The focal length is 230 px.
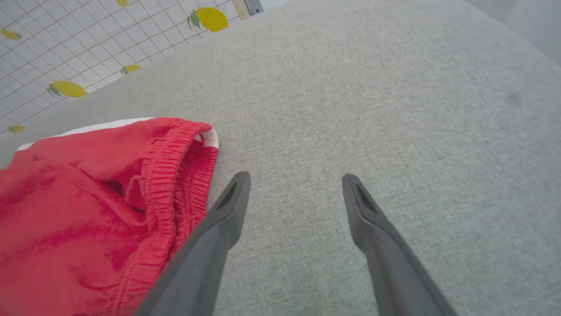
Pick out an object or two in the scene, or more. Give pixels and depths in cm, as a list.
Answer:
- lemon-print gridded cloth [57, 45]: 66.2 cm

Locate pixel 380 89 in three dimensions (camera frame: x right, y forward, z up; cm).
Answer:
(7.9, 17.9, 5.3)

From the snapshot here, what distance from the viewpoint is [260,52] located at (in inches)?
9.77

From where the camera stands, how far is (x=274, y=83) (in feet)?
0.70

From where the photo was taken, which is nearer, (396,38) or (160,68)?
(396,38)

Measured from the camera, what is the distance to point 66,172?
0.17 metres

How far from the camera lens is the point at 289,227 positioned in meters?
0.14

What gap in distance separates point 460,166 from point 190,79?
0.844ft

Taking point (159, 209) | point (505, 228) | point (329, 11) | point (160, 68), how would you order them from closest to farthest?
point (505, 228)
point (159, 209)
point (329, 11)
point (160, 68)

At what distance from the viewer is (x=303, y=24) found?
0.26 meters

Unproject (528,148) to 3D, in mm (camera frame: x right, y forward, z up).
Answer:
(146, 127, 6)

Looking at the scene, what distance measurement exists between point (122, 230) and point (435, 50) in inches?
10.94

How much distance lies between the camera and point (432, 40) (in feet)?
0.64

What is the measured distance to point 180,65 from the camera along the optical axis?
0.28 meters

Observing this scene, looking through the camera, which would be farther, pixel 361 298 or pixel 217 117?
pixel 217 117

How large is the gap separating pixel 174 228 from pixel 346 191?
0.385 feet

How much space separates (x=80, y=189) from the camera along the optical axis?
16.6 centimetres

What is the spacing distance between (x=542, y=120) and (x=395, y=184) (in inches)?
3.95
